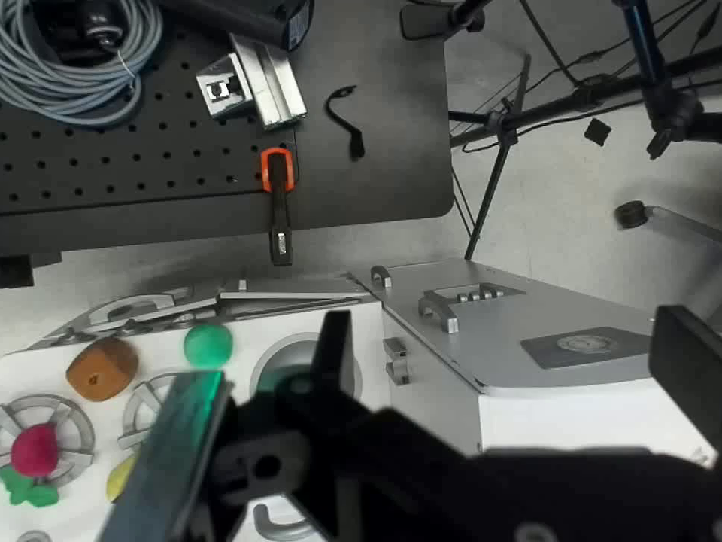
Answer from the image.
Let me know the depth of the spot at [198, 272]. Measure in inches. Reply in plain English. The spot at [198, 272] appears at a camera distance of 47.7 in.
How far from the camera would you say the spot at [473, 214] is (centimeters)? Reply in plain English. Looking through the camera, the spot at [473, 214] is about 123.6 cm away.
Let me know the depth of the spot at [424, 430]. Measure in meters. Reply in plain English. The range from the camera to the spot at [424, 430] is 0.093 m.
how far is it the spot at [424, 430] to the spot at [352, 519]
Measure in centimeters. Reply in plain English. The segment joining the spot at [424, 430] and the spot at [352, 519] has a length of 2.2 cm.
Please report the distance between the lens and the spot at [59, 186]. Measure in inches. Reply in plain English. Relative to the camera, the spot at [59, 186] sits at a depth of 19.9 in.
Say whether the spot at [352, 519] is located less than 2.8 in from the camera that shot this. No.
